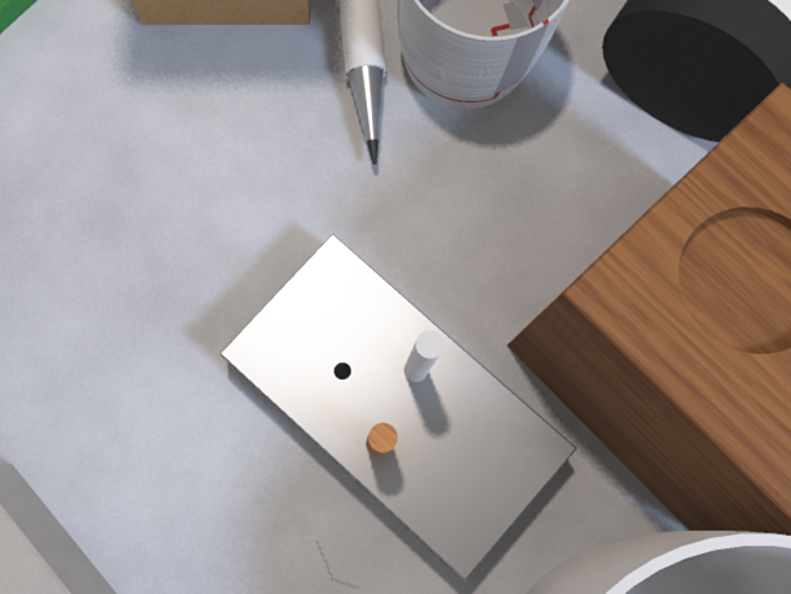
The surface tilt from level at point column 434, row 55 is 88 deg.
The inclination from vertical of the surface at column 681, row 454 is 0 deg.
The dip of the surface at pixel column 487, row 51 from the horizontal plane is 90 deg.
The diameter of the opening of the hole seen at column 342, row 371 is 0.5 cm.
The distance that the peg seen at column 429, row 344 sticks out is 4.7 cm.
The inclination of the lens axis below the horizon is 77 deg.
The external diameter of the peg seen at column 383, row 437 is 0.8 cm.
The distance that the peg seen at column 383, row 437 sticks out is 3.0 cm.
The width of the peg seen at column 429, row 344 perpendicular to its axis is 0.7 cm.
